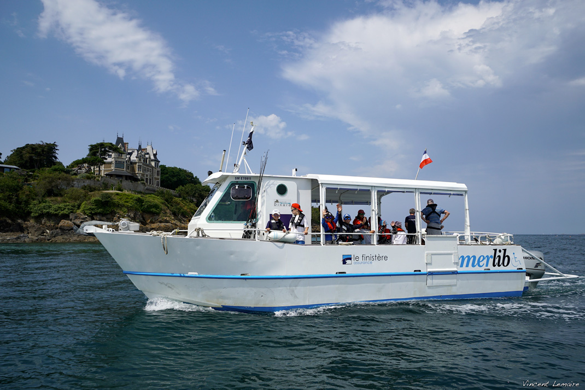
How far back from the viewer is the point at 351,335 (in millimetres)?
6562

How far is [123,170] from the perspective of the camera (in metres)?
74.3

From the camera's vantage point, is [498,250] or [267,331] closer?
[267,331]

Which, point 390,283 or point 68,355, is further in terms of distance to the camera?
point 390,283

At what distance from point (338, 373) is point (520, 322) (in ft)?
17.6

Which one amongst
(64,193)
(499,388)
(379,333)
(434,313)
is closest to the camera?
(499,388)

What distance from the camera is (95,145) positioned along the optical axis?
248 ft

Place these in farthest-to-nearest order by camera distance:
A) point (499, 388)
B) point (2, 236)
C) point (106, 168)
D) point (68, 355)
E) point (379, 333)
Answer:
point (106, 168) → point (2, 236) → point (379, 333) → point (68, 355) → point (499, 388)

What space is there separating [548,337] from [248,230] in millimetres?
6623

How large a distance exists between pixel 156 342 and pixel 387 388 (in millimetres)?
4103

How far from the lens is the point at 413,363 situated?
5445 mm

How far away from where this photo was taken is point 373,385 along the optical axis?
469cm

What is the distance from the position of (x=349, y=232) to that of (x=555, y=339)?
15.5 feet

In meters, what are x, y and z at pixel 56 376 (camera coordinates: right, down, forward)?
(-3.47, 2.66, 4.95)

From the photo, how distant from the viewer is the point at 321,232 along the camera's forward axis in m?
8.23

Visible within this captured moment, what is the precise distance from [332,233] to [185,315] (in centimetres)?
377

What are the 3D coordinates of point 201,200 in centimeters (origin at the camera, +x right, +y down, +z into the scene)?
(-1904, 114, 7050)

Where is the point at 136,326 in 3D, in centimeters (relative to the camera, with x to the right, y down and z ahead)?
(-327, 276, 709)

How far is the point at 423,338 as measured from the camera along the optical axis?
21.5 ft

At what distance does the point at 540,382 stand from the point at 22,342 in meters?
8.80

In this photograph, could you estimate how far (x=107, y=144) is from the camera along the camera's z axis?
76188 mm

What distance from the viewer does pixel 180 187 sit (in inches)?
2906

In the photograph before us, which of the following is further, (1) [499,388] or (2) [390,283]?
(2) [390,283]
